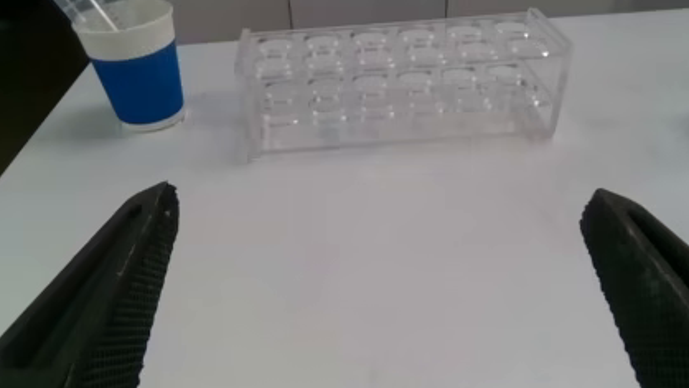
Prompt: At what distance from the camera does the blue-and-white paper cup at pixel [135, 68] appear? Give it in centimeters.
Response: roughly 42.0 cm

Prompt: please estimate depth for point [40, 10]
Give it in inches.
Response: roughly 121.0 in

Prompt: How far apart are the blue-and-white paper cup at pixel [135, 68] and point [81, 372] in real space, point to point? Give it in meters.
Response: roughly 0.391 m

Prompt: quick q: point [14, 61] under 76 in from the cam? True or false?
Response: false

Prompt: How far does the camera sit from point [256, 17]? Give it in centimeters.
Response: roughly 134.0 cm

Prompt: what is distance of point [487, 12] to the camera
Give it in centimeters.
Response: roughly 132.4 cm

